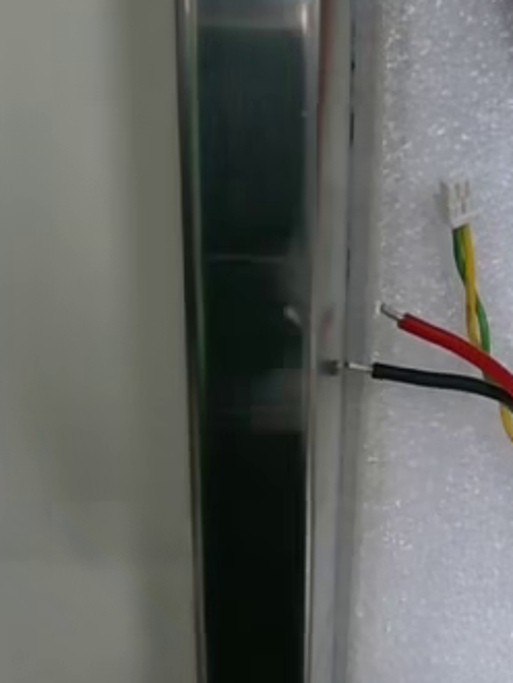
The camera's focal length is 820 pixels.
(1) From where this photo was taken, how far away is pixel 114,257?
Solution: 10.8 cm, roughly.
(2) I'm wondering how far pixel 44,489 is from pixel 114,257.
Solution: My estimate is 3.6 cm.
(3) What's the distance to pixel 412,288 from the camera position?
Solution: 10.8 cm from the camera.
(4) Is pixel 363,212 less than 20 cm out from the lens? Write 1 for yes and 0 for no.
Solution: 1
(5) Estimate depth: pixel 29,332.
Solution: Roughly 11.1 cm from the viewpoint.
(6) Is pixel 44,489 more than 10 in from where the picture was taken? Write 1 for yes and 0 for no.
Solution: 0
